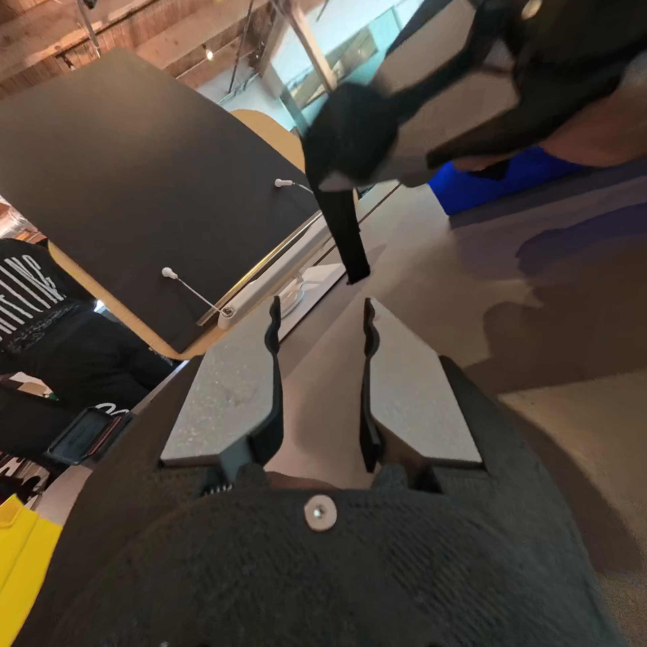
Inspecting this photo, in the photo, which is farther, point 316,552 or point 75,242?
point 75,242

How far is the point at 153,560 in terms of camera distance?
0.144 feet

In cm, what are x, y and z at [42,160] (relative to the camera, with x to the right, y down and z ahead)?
(-34.9, -20.2, 33.7)

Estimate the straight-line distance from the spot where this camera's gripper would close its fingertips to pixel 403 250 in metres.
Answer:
0.253

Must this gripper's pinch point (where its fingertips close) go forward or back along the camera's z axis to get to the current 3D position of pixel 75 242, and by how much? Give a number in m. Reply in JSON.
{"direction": "forward", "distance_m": 0.152}

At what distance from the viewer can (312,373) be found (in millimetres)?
283

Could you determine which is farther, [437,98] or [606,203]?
[606,203]

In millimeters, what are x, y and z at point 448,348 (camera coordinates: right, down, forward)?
(92, 19, 200)

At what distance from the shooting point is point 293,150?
0.396 metres

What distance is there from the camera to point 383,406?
75 mm

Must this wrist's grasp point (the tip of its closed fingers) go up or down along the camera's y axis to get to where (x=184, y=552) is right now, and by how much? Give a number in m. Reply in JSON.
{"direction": "down", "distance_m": 0.053}

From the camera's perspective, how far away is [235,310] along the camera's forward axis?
0.293 m

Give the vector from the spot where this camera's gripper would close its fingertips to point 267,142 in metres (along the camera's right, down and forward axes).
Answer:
(-0.081, -0.246, 0.239)

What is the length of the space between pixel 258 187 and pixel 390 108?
262mm

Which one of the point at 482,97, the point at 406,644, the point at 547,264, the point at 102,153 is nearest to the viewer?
the point at 406,644

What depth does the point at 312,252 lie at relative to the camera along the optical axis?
0.352m

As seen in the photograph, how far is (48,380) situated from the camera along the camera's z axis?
1.152 metres

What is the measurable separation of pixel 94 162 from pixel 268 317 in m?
0.408

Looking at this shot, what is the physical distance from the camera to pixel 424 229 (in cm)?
37.3

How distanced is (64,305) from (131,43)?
4.790 meters

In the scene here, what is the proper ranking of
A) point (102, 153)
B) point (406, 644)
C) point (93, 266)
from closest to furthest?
point (406, 644), point (93, 266), point (102, 153)

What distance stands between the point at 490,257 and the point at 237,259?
0.269 m

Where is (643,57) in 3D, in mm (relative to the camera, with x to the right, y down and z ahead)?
(139, -115, 118)

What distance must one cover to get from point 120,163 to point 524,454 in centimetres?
48.2

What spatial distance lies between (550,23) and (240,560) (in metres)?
0.203

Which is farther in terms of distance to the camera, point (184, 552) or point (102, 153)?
point (102, 153)

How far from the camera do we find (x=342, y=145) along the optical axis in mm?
136
